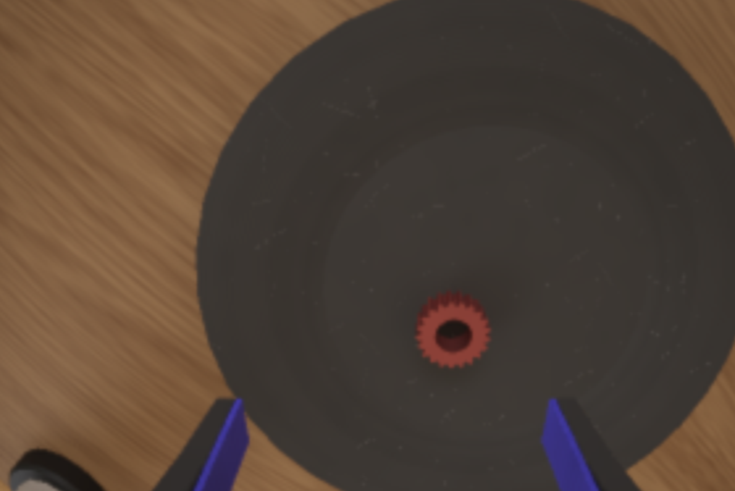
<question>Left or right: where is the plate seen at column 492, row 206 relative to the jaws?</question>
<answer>Right.</answer>
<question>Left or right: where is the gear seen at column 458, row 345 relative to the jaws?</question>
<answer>Right.</answer>
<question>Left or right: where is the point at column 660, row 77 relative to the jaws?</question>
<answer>Right.</answer>
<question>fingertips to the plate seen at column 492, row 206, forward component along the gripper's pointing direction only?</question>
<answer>10 cm.</answer>
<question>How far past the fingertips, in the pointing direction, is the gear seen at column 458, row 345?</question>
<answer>9 cm.</answer>
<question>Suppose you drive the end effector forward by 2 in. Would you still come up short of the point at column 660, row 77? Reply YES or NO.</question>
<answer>YES.</answer>
